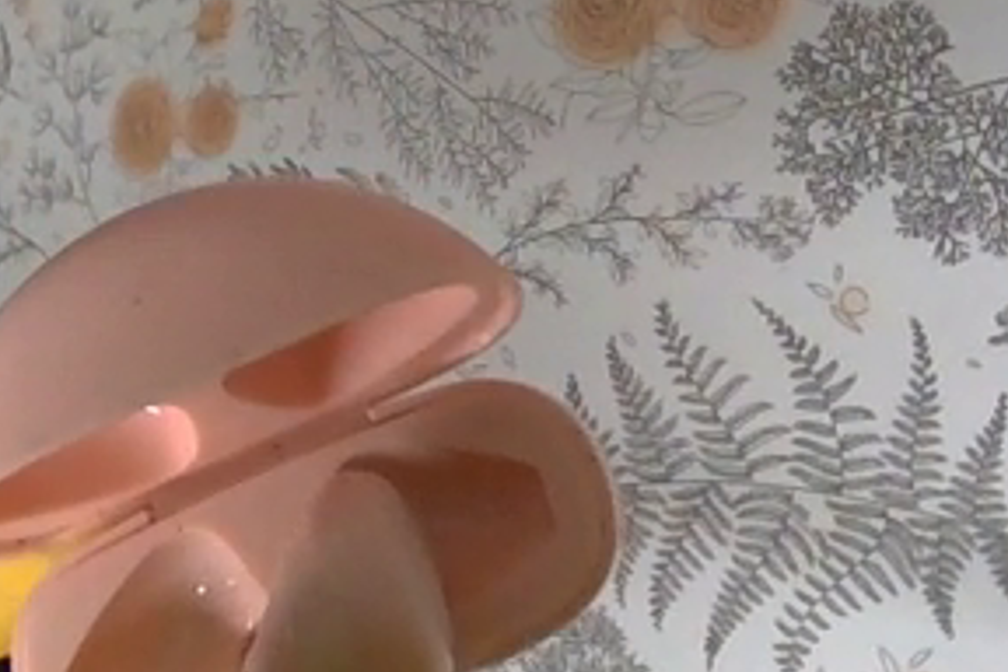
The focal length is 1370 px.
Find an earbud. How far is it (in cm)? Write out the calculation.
Location: (358, 631)
Opposite edges: (271, 595), (442, 595)
Size in pixels = 442 - 271 = 171 px
True size ≈ 1.2 cm
Distance from the camera = focal length * true size / size in pixels = 1370 * 1.2 / 171 = 9.6 cm
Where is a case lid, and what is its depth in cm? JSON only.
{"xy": [232, 316], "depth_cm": 9.2}
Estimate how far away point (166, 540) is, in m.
0.104
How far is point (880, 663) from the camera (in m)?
0.346
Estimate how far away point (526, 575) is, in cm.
10.2
